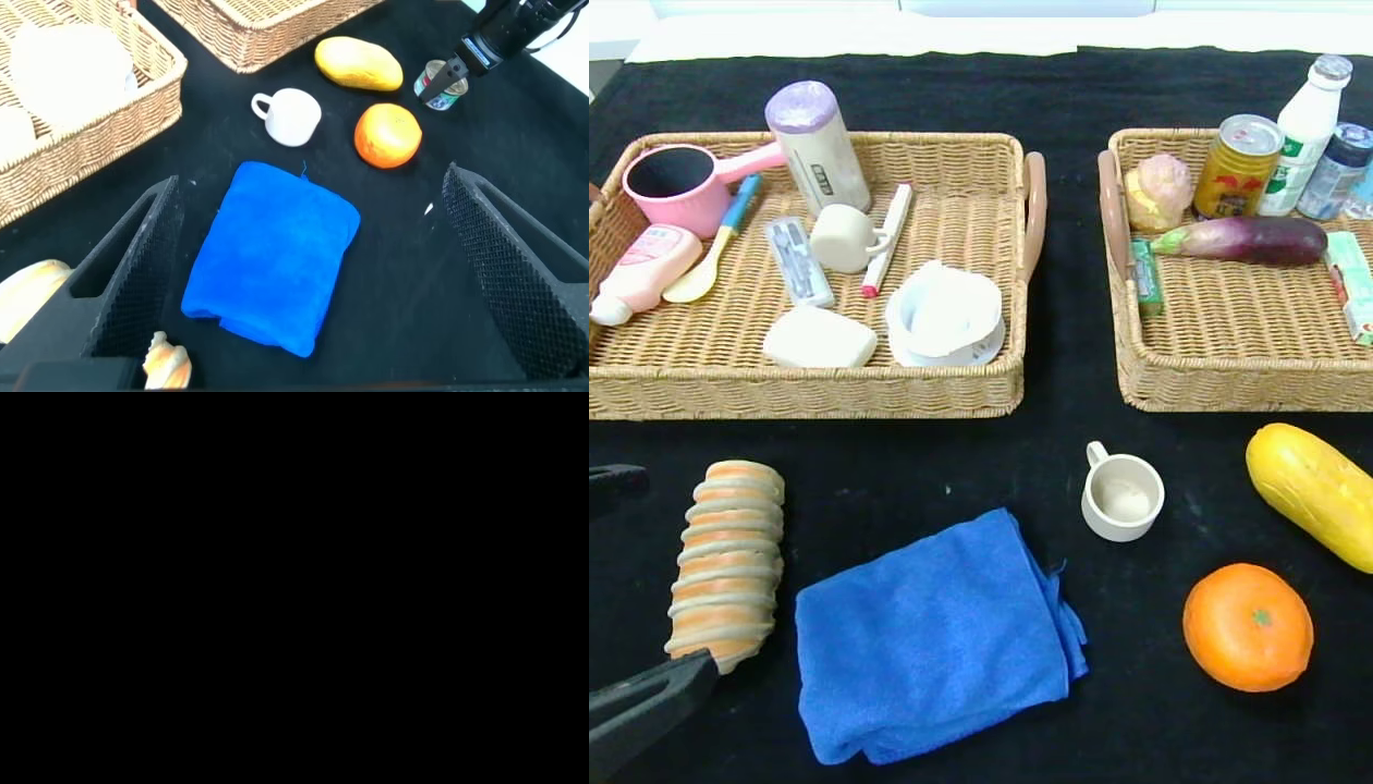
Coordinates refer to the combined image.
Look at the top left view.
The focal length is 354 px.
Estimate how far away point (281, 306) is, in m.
0.258
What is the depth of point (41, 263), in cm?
24.4
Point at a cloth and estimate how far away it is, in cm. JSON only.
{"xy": [274, 260], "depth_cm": 28.8}
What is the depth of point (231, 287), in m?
0.262
